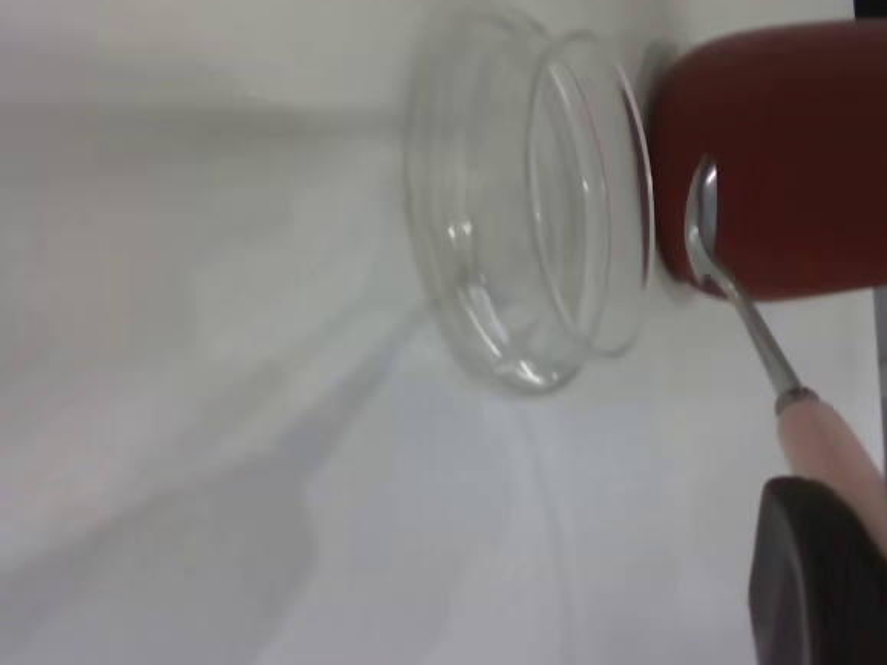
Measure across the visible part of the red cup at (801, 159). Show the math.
Real size ≈ 8.7 cm
Endpoints: (790, 26), (812, 293)
Apparent size = √((812 − 790)² + (293 − 26)²) = 268 px
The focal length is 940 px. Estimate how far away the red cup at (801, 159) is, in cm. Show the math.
Depth = focal length × real size / apparent size = 940 × 8.7 / 268 = 30.5 cm
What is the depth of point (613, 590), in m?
0.28
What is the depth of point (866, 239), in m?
0.29
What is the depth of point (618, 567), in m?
0.29
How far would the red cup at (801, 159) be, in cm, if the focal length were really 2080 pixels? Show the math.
Depth = focal length × real size / apparent size = 2080 × 8.7 / 268 = 67.5 cm
